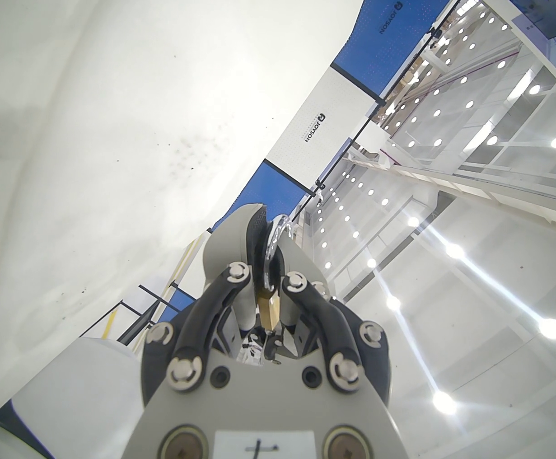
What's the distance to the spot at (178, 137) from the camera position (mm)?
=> Approximately 154 millimetres
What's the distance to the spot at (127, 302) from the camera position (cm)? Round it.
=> Approximately 291 centimetres
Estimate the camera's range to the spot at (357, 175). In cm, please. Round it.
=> Approximately 1174 centimetres
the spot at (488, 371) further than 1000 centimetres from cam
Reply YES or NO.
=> NO
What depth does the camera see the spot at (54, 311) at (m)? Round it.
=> Approximately 0.16 metres
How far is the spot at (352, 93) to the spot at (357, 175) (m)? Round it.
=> Approximately 9.71 metres
